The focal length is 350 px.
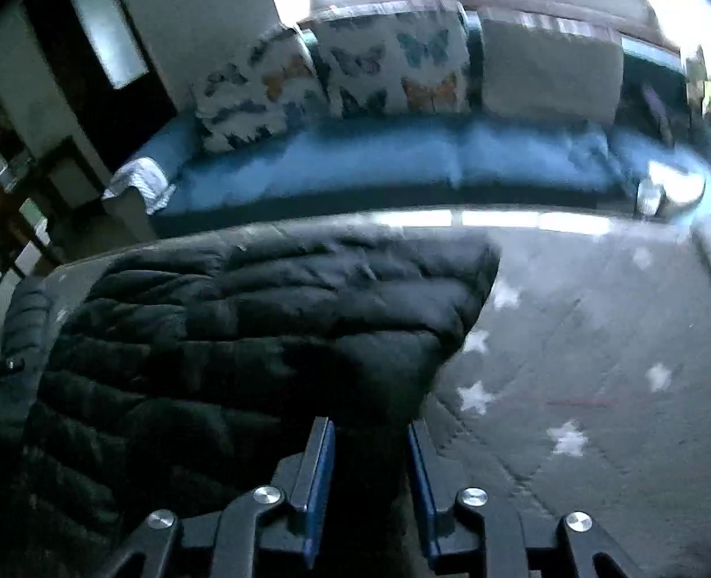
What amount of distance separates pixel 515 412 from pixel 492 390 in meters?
0.02

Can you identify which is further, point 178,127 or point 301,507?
point 178,127

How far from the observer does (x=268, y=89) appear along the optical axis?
143.9 cm

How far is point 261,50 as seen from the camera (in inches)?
53.47

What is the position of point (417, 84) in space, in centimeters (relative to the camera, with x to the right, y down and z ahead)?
(24.3, -84.9, 126.7)

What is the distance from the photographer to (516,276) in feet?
0.85

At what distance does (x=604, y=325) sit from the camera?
0.21 m

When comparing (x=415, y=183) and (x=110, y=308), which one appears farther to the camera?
(x=415, y=183)

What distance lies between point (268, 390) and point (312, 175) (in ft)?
3.46

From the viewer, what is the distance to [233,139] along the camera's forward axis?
1535 mm

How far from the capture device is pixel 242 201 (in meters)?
1.11

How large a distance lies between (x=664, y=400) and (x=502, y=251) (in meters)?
0.18

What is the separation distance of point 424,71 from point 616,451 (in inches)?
57.97

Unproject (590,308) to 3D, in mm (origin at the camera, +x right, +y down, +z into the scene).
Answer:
(177, 9, 225)

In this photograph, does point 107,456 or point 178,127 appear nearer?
point 107,456

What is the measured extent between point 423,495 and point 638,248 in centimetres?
31.1

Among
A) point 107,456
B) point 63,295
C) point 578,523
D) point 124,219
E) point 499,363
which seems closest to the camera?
point 578,523

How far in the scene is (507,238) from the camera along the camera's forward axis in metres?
0.29

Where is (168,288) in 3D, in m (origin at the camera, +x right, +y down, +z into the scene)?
(-0.140, -0.004, 0.239)

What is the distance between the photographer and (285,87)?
143.5 cm

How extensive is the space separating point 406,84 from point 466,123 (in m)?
0.32

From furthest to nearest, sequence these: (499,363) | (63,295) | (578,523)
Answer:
(63,295) > (499,363) > (578,523)

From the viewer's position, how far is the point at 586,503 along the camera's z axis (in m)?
0.14
